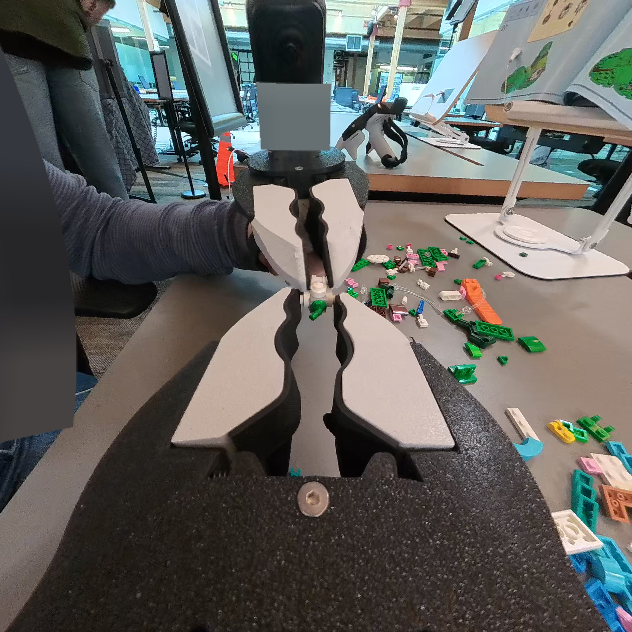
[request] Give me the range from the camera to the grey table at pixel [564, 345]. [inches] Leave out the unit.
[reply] 9.8
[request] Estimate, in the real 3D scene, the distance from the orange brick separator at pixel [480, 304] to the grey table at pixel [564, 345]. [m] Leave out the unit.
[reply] 0.077
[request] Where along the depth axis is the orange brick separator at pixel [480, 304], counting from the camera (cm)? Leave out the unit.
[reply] 28.2
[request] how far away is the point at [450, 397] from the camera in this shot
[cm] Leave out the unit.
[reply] 7.4
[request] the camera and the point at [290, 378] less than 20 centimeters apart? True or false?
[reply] true
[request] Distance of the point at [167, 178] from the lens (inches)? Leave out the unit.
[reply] 128.7
